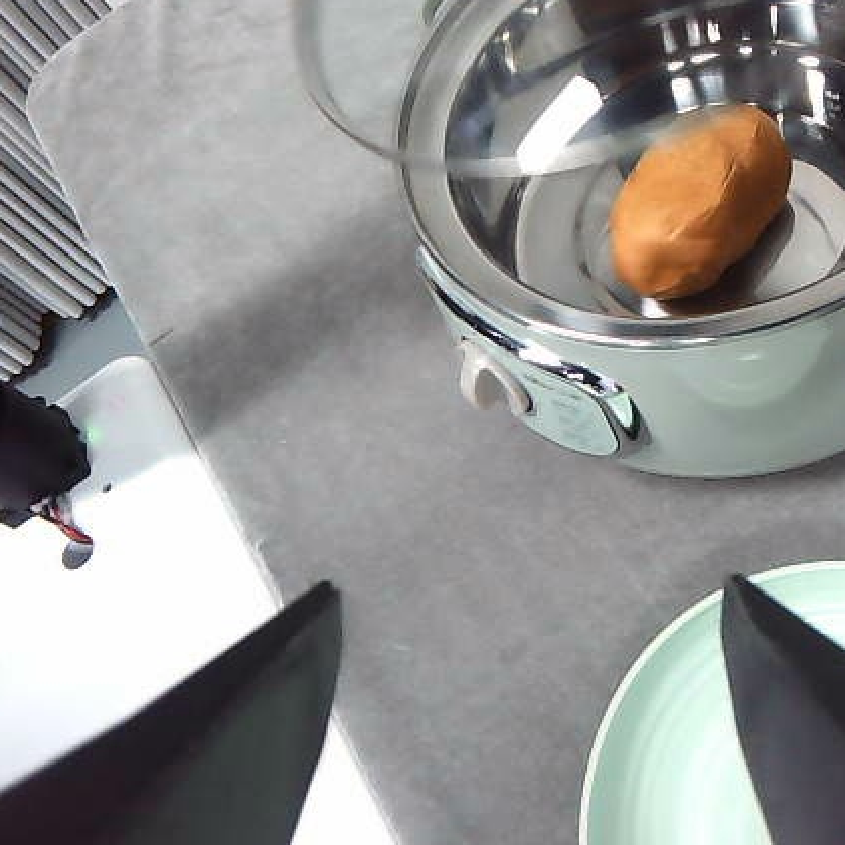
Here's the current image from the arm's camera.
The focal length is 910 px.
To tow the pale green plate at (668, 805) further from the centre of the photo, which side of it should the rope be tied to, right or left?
right
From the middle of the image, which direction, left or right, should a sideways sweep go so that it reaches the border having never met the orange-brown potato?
left
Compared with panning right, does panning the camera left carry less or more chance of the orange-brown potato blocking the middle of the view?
less
